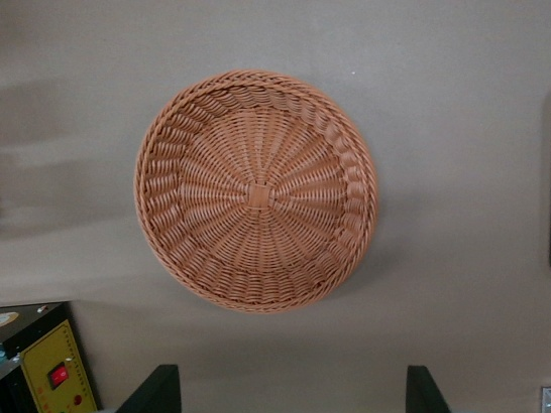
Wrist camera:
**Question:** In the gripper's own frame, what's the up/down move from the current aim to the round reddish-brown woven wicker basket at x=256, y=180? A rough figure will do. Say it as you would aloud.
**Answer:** three inches up

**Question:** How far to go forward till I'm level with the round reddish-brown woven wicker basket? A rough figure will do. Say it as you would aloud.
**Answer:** fourteen inches

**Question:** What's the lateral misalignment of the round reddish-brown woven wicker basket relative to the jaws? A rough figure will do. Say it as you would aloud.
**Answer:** three inches left

